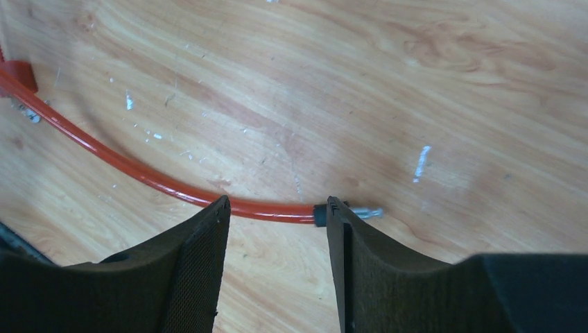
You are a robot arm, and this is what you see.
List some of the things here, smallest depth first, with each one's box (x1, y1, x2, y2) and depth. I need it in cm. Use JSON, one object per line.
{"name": "red hose", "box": [0, 70, 314, 224], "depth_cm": 23.6}
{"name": "red plastic part", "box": [0, 60, 38, 98], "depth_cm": 29.8}

